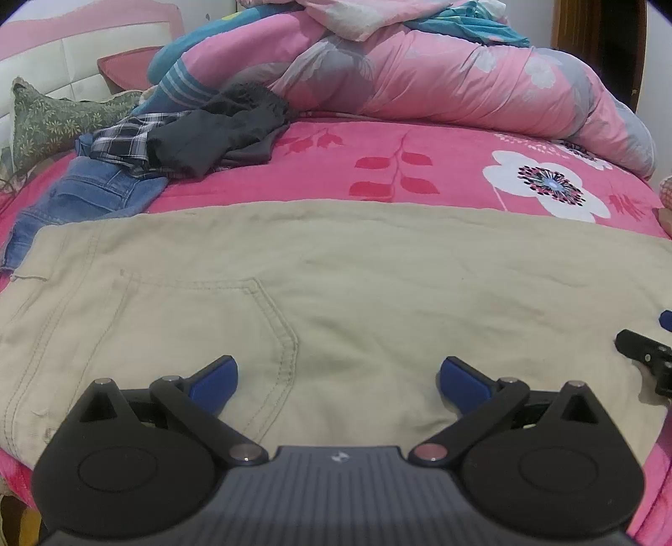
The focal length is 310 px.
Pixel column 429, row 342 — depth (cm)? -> The camera is 16.2 cm from pixel column 429, row 342.
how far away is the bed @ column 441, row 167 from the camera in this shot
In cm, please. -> That's 40.7 cm.
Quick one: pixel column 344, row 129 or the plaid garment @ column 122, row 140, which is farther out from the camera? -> Probably pixel column 344, row 129.
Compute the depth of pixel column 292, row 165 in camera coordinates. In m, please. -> Somewhere near 0.396 m.
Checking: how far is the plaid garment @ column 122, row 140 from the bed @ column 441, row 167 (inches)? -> Roughly 17.9 in in a straight line.
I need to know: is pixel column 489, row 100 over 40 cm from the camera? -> Yes.
